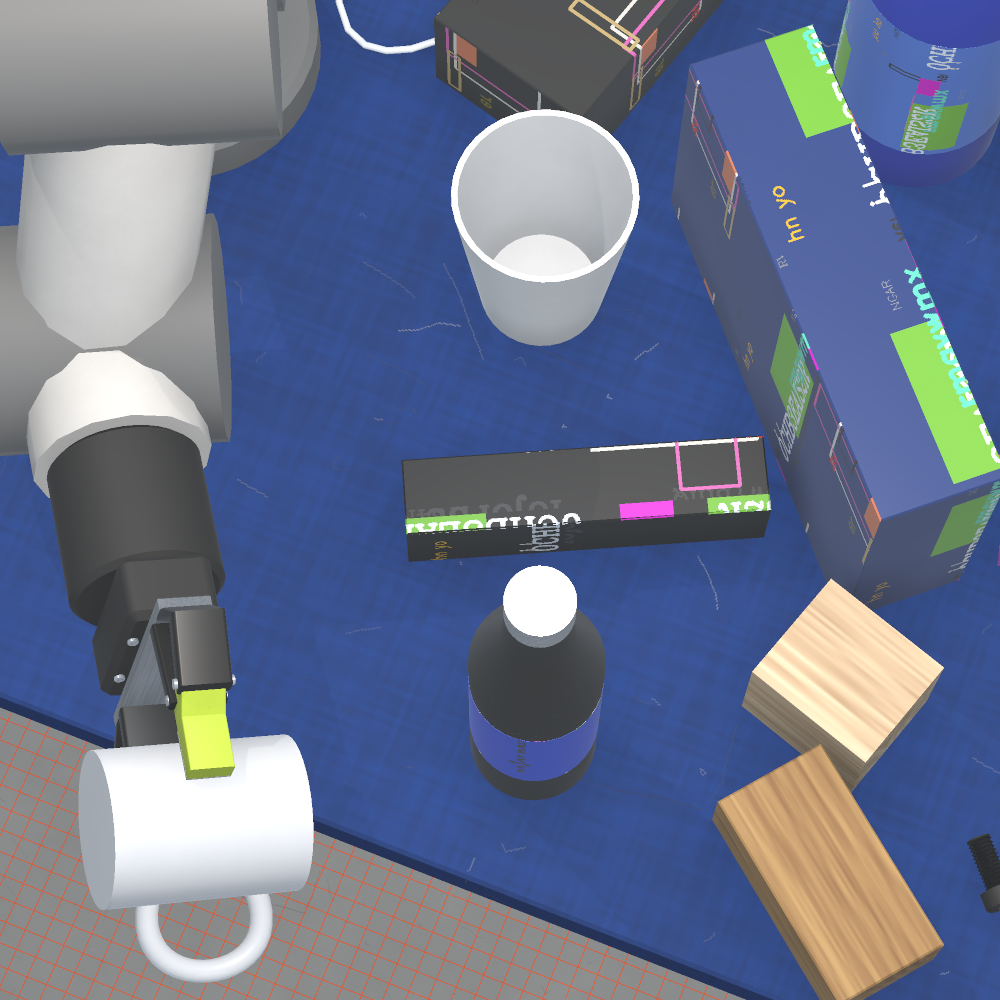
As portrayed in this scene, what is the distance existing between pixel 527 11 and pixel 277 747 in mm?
415

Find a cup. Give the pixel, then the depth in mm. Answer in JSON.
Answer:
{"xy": [544, 221], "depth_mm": 1539}

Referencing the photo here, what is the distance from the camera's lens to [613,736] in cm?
147.3

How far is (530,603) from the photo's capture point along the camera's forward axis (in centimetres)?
125.3

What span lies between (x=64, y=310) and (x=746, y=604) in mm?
360

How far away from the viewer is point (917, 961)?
1.405 metres

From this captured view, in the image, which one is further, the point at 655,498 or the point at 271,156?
the point at 271,156

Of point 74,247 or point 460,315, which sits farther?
point 460,315

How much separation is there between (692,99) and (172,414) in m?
0.282

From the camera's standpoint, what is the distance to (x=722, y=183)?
1429mm

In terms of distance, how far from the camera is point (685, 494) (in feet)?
4.806

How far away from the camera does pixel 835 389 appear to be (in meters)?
1.363

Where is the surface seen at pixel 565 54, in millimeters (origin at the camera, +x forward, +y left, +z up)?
(1513, -32, 219)

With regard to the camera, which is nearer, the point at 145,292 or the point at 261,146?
the point at 145,292

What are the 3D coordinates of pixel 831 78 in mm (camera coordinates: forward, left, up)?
(1411, -152, 193)

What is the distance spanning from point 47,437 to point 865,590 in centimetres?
38.7

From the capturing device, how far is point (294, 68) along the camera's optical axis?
154.5 cm

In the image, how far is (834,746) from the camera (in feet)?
4.661
